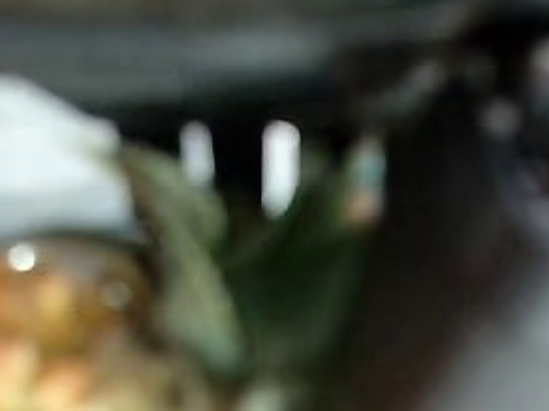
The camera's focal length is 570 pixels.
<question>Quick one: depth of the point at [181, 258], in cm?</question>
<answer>about 9.9 centimetres</answer>
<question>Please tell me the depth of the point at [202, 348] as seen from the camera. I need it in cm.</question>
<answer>about 9.7 centimetres</answer>
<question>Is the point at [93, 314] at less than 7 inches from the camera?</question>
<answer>yep</answer>
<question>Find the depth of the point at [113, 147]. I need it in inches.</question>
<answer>about 3.6 inches</answer>
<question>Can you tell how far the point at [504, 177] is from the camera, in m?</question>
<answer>about 0.050 metres</answer>
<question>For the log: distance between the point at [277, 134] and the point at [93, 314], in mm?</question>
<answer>about 47 millimetres</answer>
